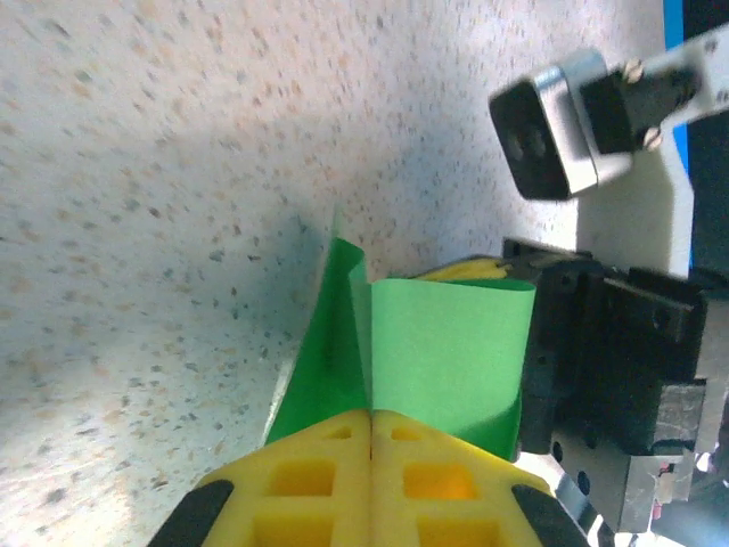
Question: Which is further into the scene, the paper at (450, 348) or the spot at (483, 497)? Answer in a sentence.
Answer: The paper at (450, 348), it's more distant.

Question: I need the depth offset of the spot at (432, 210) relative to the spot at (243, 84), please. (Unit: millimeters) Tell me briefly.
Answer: 63 millimeters farther.

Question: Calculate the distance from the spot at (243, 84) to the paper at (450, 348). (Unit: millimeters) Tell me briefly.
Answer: ~98 millimeters

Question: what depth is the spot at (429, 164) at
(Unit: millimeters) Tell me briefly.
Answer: Around 193 millimeters.

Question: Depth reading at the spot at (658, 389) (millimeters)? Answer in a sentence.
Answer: It's about 107 millimeters away.

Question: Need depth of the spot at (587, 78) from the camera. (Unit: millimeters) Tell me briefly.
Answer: 123 millimeters or so.

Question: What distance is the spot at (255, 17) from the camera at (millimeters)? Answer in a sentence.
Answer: That's 135 millimeters.

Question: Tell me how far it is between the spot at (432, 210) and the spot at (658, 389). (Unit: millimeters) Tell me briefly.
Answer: Close to 113 millimeters.

